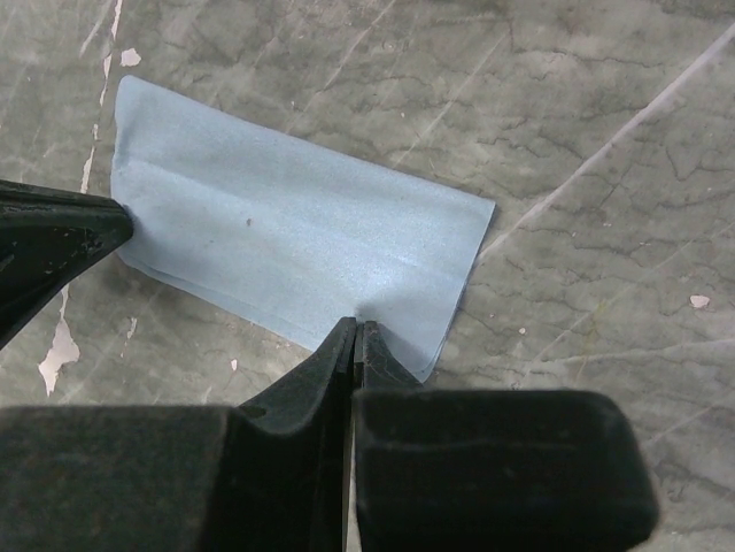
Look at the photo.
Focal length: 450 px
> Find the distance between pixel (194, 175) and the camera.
approx. 163 mm
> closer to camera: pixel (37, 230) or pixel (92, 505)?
pixel (92, 505)
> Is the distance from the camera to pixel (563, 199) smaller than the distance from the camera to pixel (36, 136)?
yes
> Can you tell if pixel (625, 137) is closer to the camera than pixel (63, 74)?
yes
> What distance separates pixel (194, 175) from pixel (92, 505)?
approx. 145 mm
